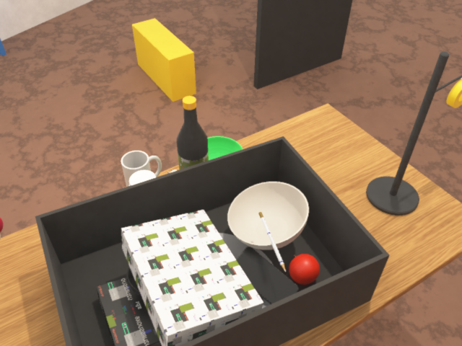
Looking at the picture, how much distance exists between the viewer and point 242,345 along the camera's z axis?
0.84m

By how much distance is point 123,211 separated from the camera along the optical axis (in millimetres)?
1043

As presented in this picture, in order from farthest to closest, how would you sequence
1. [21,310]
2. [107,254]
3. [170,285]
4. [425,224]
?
1. [425,224]
2. [107,254]
3. [21,310]
4. [170,285]

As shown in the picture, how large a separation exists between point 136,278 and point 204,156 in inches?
13.73

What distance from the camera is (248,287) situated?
2.828ft

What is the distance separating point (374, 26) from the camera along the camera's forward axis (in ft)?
10.86

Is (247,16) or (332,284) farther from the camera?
(247,16)

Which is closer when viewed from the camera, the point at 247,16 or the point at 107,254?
the point at 107,254

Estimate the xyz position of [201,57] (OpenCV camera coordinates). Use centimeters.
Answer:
(-19.6, -75.9, 298.5)

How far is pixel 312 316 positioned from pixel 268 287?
0.11m

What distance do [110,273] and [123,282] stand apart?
0.08 meters

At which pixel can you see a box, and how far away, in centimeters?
(187, 277), 86.4 centimeters

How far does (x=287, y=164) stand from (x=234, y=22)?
2.45 metres

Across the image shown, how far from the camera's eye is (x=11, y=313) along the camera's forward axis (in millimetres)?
975

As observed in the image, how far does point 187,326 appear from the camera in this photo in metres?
0.78

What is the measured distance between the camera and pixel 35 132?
2423 millimetres

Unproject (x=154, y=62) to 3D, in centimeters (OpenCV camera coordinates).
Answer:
(-43.9, -63.9, 262.8)

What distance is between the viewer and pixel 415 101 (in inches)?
104.08
